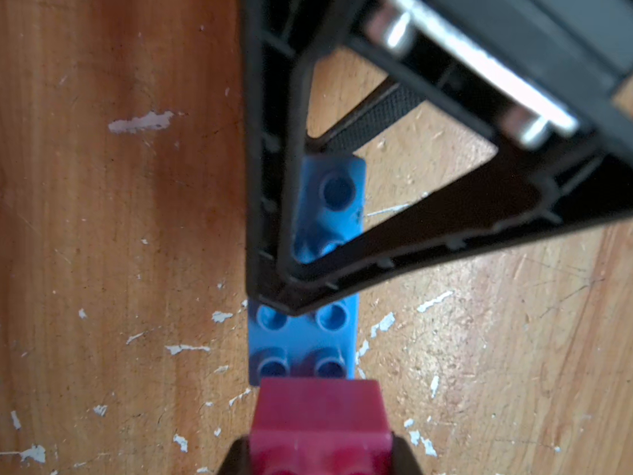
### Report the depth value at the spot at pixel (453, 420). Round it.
about 21 cm

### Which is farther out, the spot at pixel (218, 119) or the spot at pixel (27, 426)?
the spot at pixel (27, 426)

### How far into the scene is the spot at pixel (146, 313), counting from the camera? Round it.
about 19 cm

